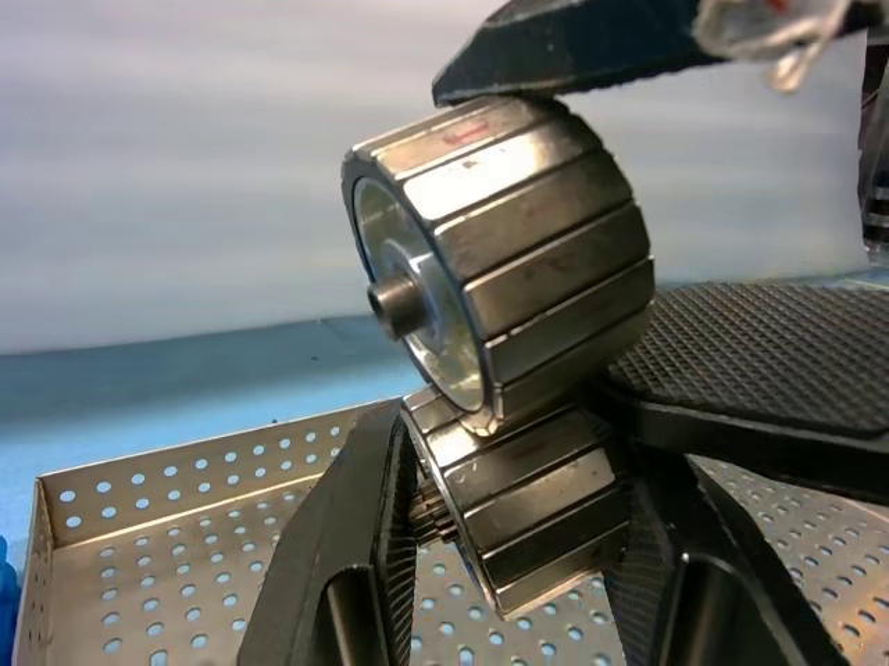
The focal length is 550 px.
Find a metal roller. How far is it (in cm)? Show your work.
Pixel: (497, 225)
Edges: (448, 110), (559, 397)
Span in the image = sqrt((559 - 448)^2 + (397 - 110)^2) = 308 px
Actual span ≈ 3.8 cm
Distance = focal length * actual span / span in the image = 550 * 3.8 / 308 = 6.8 cm
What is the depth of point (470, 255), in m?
0.06
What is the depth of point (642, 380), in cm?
6.9
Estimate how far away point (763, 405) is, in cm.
6.0
